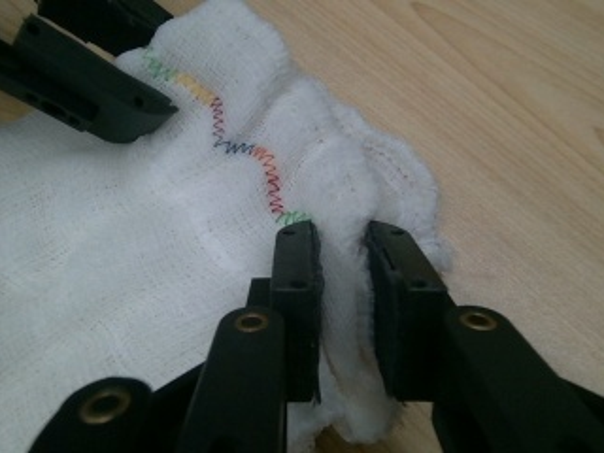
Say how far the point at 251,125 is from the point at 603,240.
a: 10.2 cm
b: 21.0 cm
a
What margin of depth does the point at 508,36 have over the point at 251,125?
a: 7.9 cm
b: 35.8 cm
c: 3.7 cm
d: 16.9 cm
c
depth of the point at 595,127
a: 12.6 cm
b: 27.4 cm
a
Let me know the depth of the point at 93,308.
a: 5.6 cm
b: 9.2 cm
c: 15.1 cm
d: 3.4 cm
b
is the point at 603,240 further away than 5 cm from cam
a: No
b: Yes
b
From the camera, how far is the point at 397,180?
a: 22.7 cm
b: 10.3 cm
b
